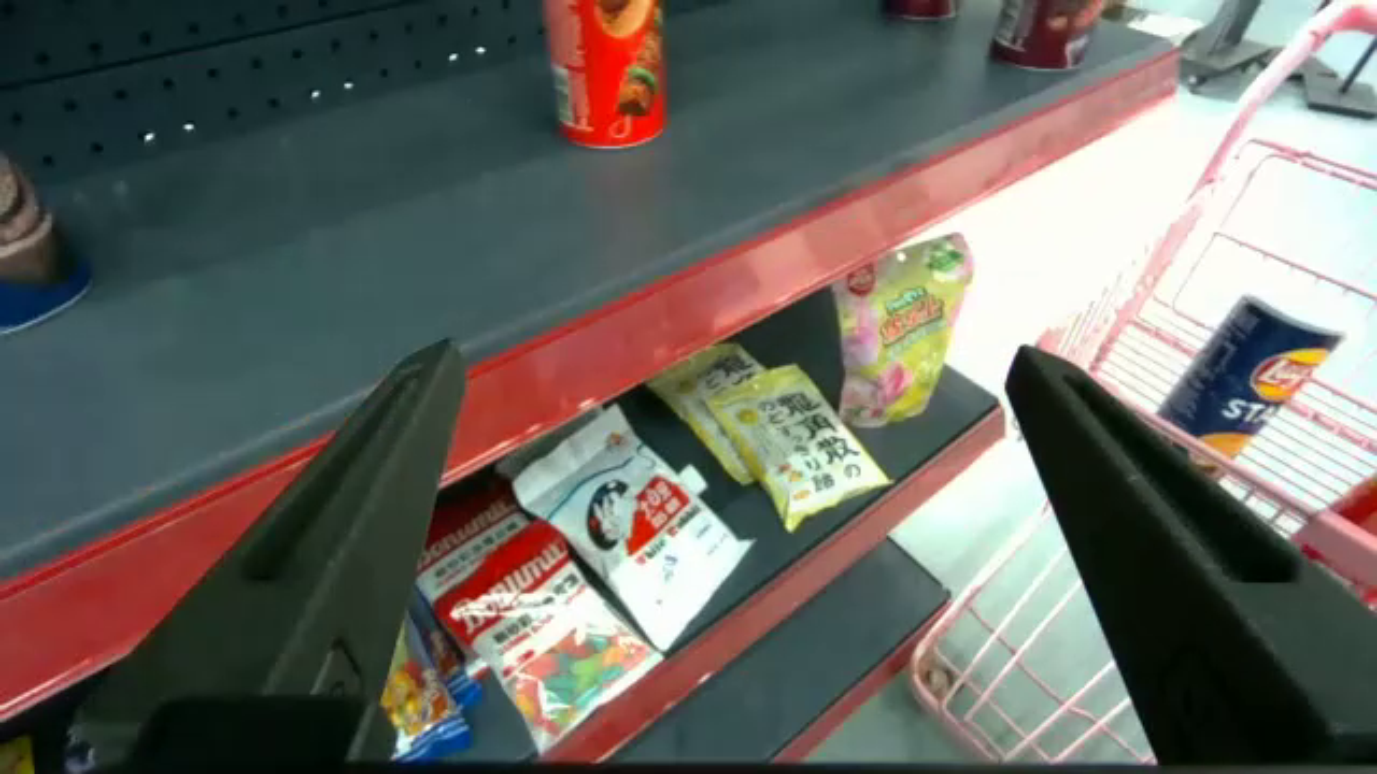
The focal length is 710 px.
(1) i need the depth for the blue can at (1264,351)
Measure in cm. Roughly is fine. Just the number.
Solution: 51
(2) How long would the blue can at (1264,351) be if I held it up to a ruler? Measure in cm. Roughly is fine. Just the number.
Solution: 11
